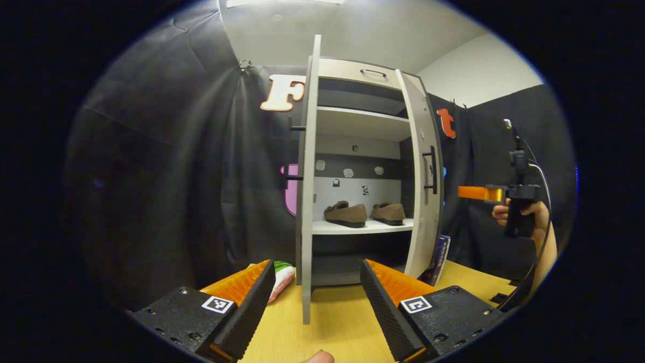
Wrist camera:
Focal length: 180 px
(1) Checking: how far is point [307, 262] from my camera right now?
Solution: 24.2 cm.
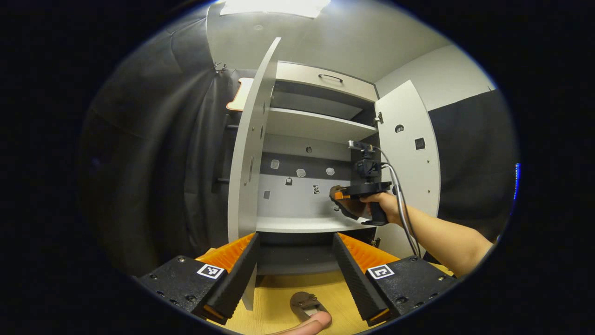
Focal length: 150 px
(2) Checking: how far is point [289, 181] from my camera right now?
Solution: 70.2 cm.
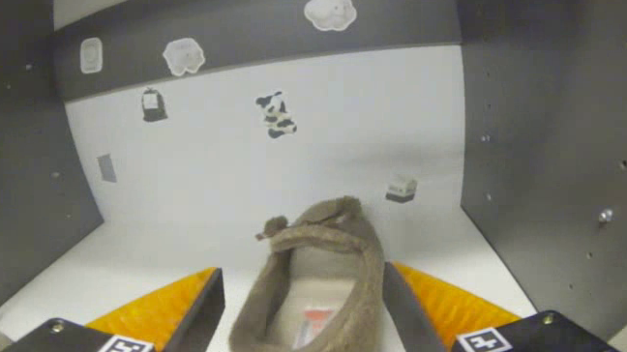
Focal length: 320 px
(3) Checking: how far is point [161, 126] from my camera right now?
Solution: 32.9 cm.
